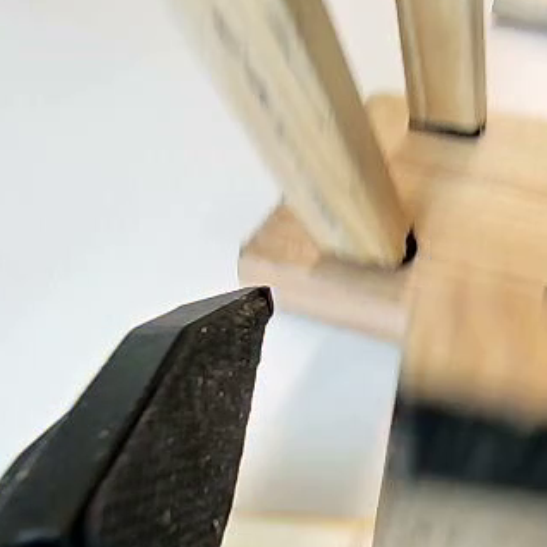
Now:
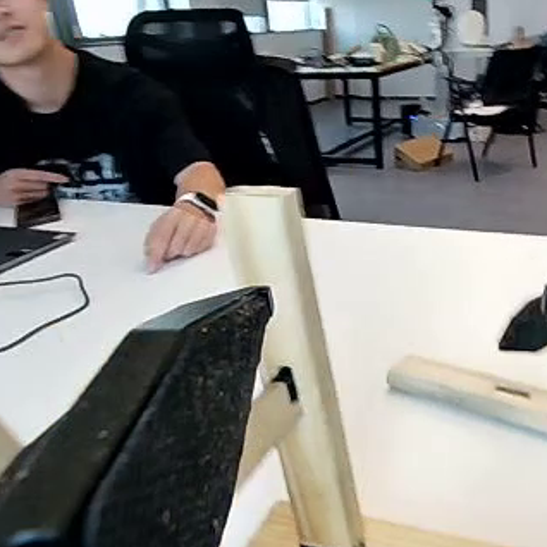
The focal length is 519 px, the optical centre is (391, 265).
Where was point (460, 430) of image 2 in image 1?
out of view
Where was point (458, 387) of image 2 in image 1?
out of view
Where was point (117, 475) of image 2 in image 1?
on the gripper
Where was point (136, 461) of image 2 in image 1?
on the gripper
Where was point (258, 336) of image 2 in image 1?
on the gripper
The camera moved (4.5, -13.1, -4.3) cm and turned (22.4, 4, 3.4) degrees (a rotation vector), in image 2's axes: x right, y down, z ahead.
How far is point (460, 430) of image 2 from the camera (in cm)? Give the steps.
In image 1: out of view, so can't triangulate
Depth ≈ 41.5 cm
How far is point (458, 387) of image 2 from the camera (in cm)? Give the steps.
In image 1: out of view, so can't triangulate
Depth ≈ 43.3 cm
